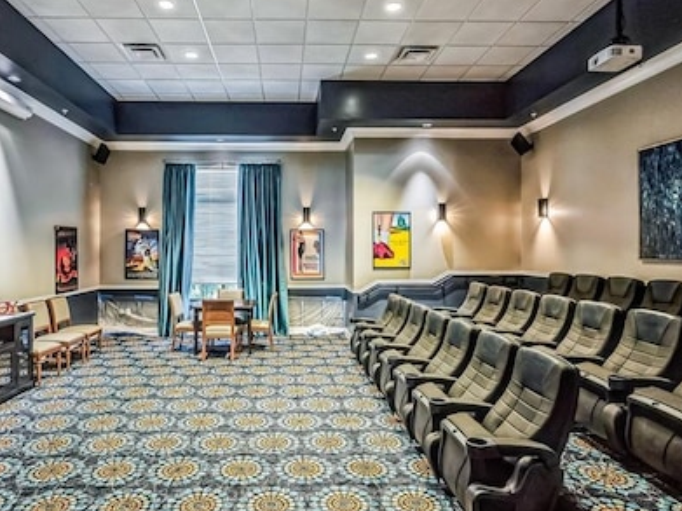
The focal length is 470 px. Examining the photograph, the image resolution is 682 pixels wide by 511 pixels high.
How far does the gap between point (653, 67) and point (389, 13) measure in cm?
284

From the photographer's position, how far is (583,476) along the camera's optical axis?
10.8 ft

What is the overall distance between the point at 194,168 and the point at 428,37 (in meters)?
4.78

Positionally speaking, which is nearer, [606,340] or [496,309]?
[606,340]

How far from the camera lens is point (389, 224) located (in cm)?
798

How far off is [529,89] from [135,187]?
6558 mm

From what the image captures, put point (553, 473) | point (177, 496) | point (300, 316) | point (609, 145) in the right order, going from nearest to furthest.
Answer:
point (553, 473) → point (177, 496) → point (609, 145) → point (300, 316)

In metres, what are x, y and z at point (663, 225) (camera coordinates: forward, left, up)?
(5.30, -3.28, 0.31)

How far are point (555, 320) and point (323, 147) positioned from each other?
5.05 meters

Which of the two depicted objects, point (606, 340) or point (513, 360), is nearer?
point (513, 360)

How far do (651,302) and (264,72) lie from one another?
522 cm

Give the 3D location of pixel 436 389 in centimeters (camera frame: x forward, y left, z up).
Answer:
(348, -65, -95)

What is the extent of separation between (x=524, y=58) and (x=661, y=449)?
4899 mm

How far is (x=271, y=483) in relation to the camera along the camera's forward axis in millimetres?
3091

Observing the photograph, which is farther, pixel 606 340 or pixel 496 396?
pixel 606 340

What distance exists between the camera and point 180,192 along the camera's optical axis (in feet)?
27.4

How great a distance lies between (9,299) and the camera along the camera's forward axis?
551 cm

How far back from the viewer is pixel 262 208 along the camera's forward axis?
849 centimetres

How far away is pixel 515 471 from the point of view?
7.94 ft

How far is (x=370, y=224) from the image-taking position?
794 cm

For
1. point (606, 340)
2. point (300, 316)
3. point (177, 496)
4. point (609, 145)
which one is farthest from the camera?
point (300, 316)

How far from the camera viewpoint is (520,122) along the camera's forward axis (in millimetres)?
7410

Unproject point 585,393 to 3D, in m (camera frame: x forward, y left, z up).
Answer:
(3.87, -1.83, -1.04)
